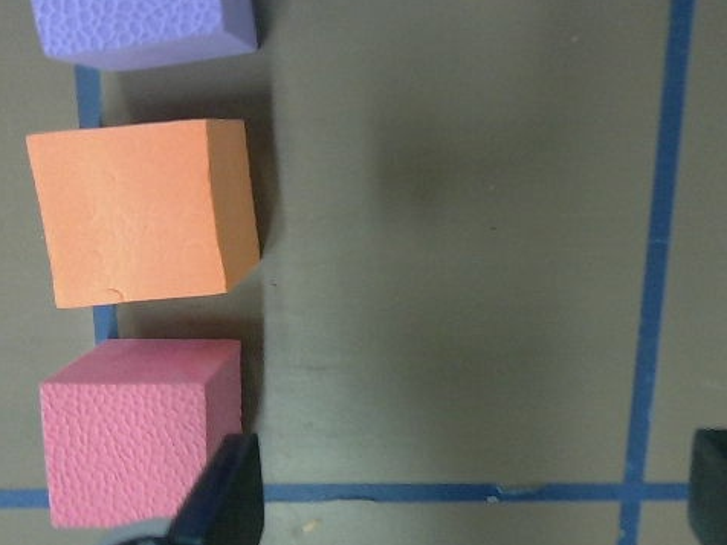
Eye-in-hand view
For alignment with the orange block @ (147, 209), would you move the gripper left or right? left
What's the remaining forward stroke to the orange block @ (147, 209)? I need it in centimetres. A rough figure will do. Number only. 10
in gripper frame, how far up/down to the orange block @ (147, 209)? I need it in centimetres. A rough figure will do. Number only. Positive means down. -4
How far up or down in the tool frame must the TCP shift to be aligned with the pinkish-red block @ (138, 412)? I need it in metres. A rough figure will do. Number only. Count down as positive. 0.03
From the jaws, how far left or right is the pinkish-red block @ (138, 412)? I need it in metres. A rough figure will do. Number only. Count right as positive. -0.12
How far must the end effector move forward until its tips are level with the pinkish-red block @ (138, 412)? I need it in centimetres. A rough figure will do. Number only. 9
